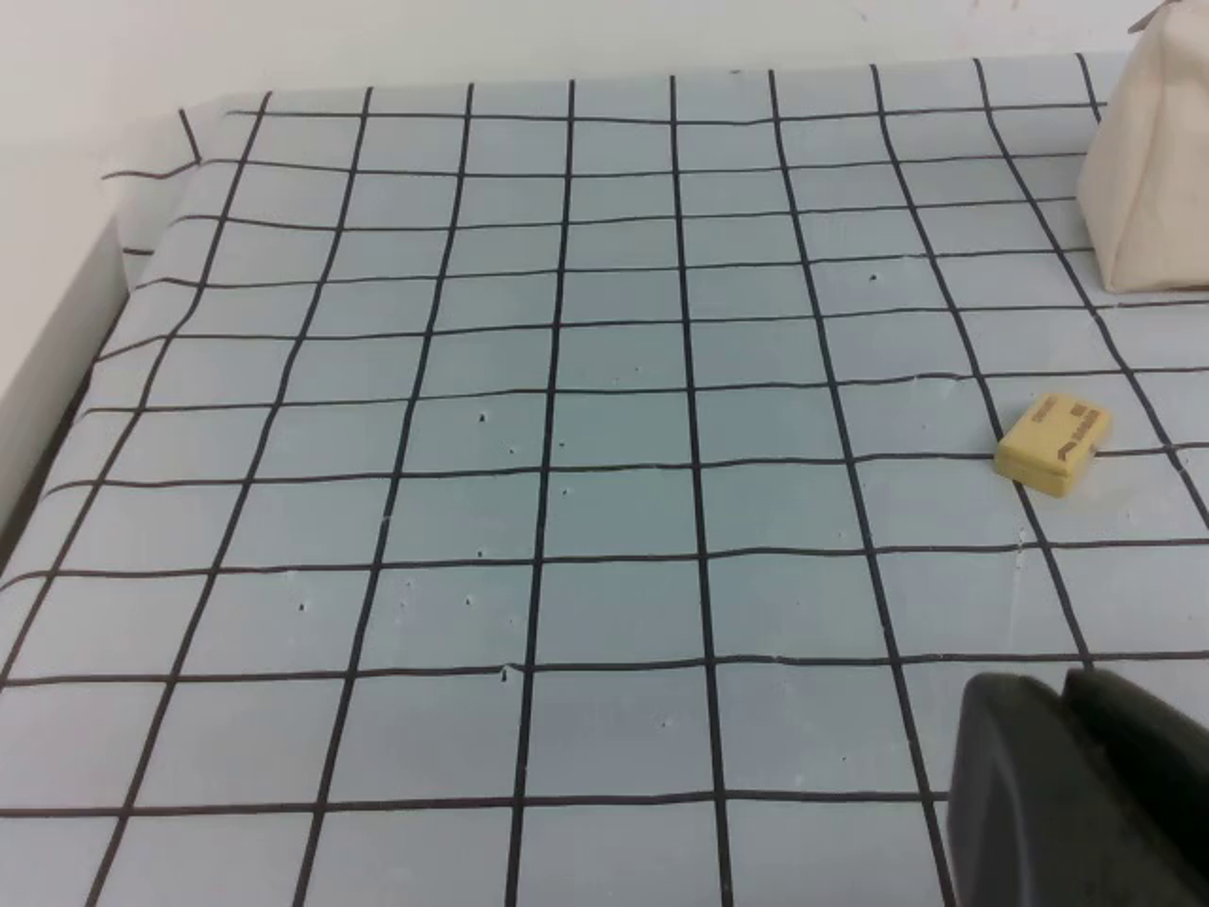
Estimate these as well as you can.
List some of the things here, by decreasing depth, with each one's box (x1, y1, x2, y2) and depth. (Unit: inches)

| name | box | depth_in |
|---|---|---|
| beige fabric bag | [1079, 0, 1209, 291] | 15.8 |
| yellow block | [996, 393, 1111, 497] | 13.8 |

